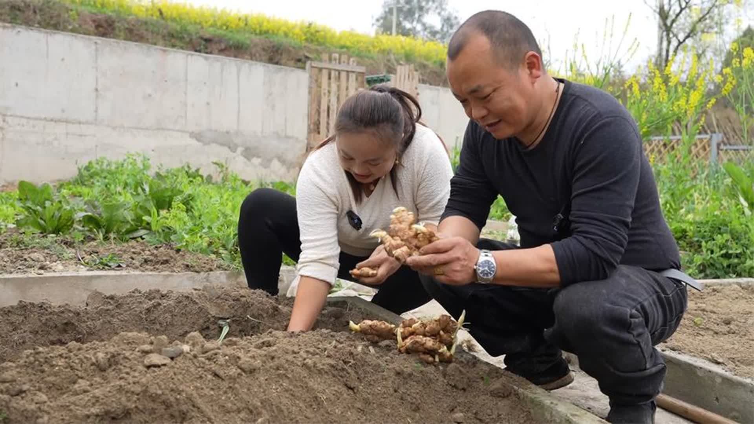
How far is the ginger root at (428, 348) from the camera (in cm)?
223.4
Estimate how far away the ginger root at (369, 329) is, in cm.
238.9
